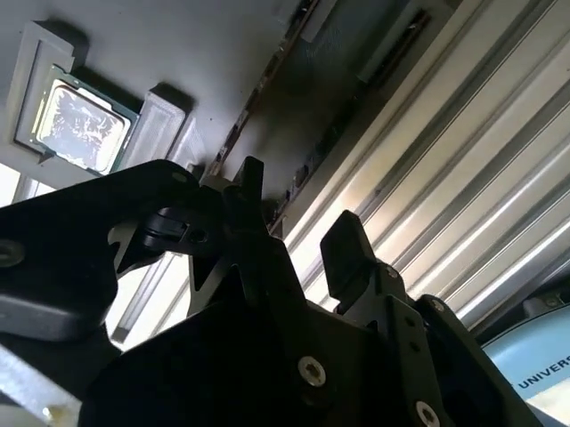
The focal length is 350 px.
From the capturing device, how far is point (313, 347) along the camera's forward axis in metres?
0.07

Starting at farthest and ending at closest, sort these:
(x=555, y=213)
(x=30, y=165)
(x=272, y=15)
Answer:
(x=555, y=213)
(x=30, y=165)
(x=272, y=15)

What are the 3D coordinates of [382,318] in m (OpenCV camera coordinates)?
(0.026, 0.028, 0.092)

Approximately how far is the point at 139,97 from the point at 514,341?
235mm

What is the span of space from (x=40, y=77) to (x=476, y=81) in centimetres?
18.7

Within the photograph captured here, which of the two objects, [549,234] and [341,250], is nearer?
[341,250]

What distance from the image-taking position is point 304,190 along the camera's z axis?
0.17m

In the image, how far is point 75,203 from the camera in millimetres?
80

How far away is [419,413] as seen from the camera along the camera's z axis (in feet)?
0.21

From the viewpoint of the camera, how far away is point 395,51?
0.13 metres

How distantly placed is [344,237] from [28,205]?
10.4 centimetres

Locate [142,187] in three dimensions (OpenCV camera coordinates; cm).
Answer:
(-3.8, -0.7, 9.5)

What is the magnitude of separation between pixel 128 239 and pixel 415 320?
77mm

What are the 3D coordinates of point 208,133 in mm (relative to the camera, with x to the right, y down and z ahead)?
(-34, -36, 160)

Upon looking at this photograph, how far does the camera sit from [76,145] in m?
0.15

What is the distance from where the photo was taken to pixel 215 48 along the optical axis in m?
0.14

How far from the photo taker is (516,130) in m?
0.17

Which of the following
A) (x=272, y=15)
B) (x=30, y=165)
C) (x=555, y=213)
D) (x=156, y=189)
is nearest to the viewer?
(x=156, y=189)

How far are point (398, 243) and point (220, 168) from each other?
0.354ft

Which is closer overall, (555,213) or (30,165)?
(30,165)

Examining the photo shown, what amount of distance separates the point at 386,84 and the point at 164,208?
97 mm

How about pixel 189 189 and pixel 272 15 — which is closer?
pixel 189 189

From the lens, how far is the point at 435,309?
0.11 metres
